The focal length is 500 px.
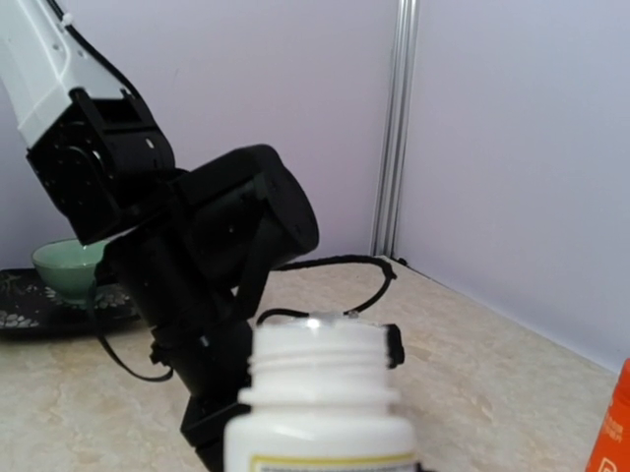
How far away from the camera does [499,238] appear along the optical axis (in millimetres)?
744

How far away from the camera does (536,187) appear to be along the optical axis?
0.68 metres

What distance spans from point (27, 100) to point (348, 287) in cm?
56.3

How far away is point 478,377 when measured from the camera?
52.2 cm

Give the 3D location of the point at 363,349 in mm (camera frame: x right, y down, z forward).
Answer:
(9, 18, 80)

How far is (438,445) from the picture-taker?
404 millimetres

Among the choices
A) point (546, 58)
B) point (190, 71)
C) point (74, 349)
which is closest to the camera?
point (74, 349)

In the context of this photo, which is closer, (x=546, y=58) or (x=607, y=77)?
(x=607, y=77)

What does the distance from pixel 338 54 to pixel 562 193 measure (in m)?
0.44

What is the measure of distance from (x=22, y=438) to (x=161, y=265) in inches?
8.61

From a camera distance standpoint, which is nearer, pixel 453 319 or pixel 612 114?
pixel 612 114

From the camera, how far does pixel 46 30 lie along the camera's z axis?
0.28 meters

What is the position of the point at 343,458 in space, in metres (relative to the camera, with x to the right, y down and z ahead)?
(0.005, 0.033, 0.070)

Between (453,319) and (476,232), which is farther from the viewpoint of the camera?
(476,232)

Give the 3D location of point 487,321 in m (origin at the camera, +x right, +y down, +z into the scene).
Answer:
(0.248, 0.118, 0.674)

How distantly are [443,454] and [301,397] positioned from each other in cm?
37.1

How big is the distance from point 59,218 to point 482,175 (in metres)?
0.65

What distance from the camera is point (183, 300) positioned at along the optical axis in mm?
288

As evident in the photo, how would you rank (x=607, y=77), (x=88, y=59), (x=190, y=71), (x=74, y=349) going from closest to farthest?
1. (x=88, y=59)
2. (x=74, y=349)
3. (x=607, y=77)
4. (x=190, y=71)

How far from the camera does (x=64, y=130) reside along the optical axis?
27.2 centimetres

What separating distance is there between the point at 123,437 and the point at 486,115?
2.188 feet

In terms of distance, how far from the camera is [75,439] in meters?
0.37

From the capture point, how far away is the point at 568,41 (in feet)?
1.99
